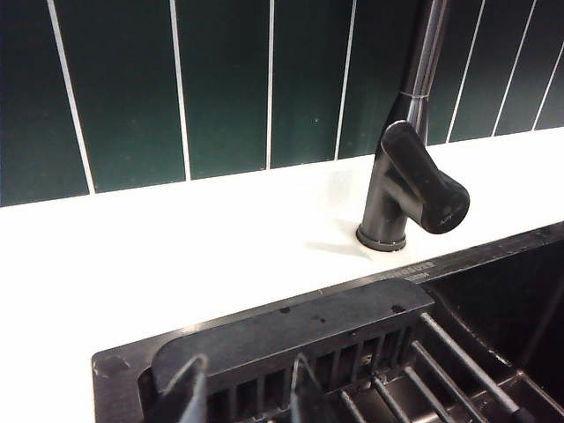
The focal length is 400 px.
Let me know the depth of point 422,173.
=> Around 10.7 in.
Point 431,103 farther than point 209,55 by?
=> Around 5.1 in.
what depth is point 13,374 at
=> Around 9.6 in.
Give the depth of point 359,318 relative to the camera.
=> Around 11.5 in.
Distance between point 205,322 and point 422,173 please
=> Around 7.2 in.
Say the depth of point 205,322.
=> Around 11.3 in.
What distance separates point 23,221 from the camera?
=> Around 12.1 in.
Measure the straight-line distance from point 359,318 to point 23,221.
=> Around 10.4 in.
